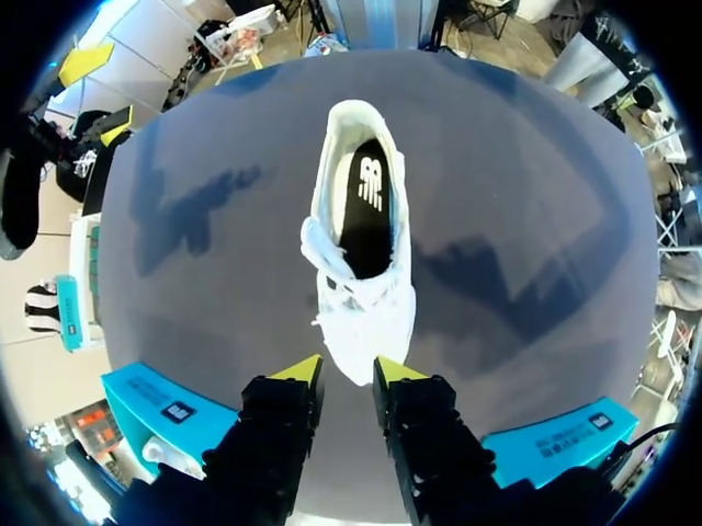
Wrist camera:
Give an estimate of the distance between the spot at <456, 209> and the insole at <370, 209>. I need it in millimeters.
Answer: approx 115mm
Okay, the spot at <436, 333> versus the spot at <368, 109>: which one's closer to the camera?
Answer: The spot at <368, 109> is closest.
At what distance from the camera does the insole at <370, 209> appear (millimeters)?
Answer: It's about 235mm away.
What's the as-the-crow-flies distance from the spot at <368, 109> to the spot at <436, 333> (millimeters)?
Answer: About 256mm, straight-line.
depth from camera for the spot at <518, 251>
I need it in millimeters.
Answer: 246mm.
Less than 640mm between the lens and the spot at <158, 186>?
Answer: Yes.
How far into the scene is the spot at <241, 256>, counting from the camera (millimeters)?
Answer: 307mm.
